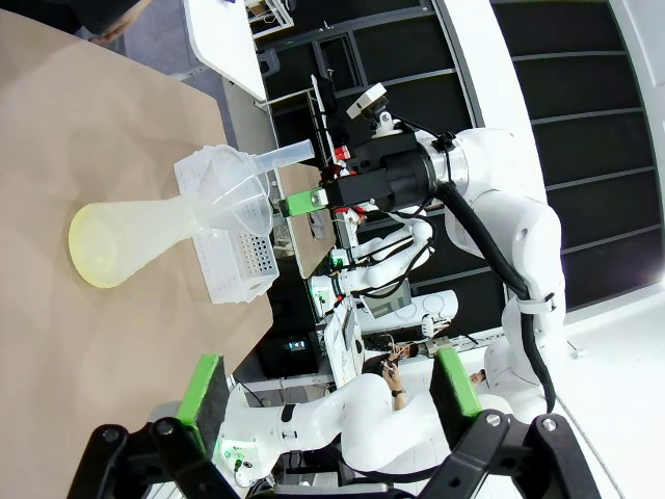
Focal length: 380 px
Measured in 3D, the distance from the surface at (620, 402) to the surface at (289, 306) is 3.4 metres.
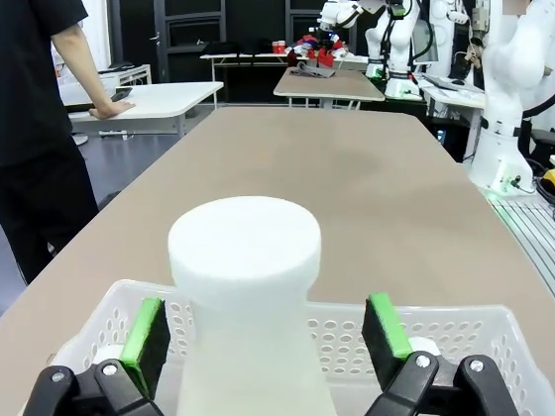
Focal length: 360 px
Measured in 3D, the distance from the surface at (300, 86) to the surface at (238, 42) is 3.0 metres.
